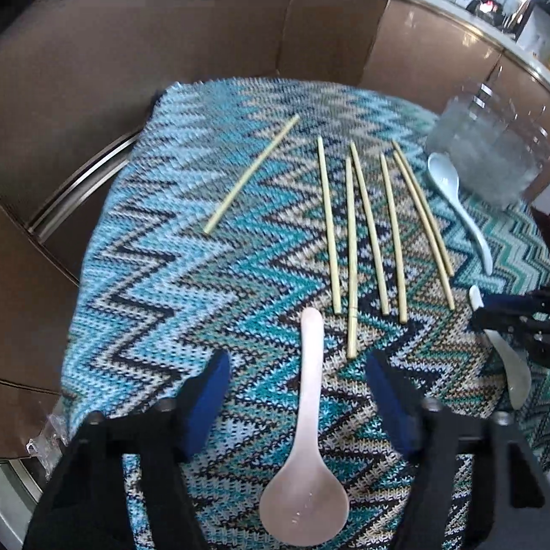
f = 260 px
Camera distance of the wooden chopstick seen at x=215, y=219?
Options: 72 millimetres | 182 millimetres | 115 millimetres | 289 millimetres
182 millimetres
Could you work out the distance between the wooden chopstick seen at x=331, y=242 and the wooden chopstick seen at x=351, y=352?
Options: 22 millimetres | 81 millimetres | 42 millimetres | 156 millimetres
81 millimetres
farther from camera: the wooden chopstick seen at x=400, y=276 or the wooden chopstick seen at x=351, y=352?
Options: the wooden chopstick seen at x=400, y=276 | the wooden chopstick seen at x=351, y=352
the wooden chopstick seen at x=400, y=276
